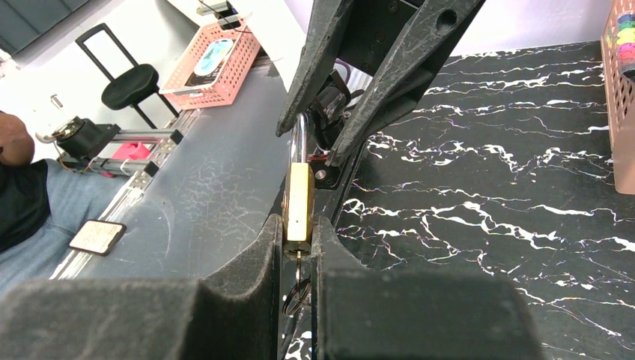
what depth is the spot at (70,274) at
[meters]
The spot at (70,274) sits about 0.667 meters away.
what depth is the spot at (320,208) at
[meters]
The spot at (320,208) sits about 0.533 meters away.
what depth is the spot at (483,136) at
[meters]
The spot at (483,136) sits about 0.500 meters away.
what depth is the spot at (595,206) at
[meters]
The spot at (595,206) sits about 0.381 meters away.
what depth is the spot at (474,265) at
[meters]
The spot at (474,265) sits about 0.389 meters away.
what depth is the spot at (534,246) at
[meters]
The spot at (534,246) sits about 0.378 meters away.
